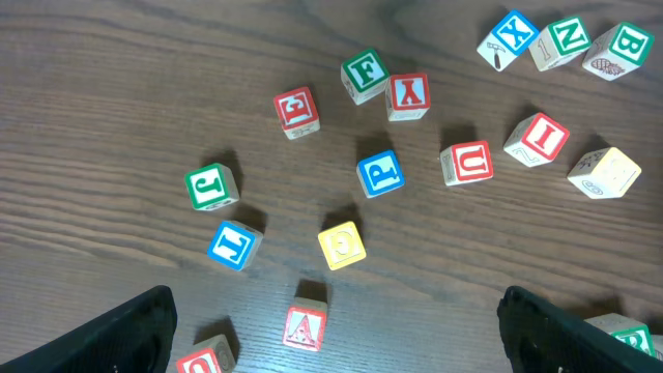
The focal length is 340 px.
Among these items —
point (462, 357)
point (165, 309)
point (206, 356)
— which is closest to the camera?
point (165, 309)

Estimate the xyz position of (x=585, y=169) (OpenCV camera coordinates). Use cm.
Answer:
(20.8, -1.5, 27.5)

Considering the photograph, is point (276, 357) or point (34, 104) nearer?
point (276, 357)

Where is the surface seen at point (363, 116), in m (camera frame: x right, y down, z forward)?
(0.026, -0.063, 0.301)

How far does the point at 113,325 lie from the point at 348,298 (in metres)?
0.231

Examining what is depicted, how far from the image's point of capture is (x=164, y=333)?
0.304ft

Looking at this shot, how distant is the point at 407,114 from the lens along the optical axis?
0.925ft

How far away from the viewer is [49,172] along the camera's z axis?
0.299 m

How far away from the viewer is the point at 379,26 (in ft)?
1.013

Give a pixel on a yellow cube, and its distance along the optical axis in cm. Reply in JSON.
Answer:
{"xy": [340, 246], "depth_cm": 26.1}

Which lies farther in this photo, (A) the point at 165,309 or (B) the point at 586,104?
(B) the point at 586,104

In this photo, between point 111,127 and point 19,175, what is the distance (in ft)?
0.300

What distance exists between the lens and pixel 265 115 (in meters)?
0.302

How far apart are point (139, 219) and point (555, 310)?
311mm

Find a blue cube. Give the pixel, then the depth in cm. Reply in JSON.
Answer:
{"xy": [380, 172], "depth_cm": 26.6}

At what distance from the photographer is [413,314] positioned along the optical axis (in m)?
0.285

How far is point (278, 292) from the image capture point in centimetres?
28.8

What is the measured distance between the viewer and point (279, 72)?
0.306 m

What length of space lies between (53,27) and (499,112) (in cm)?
42.0
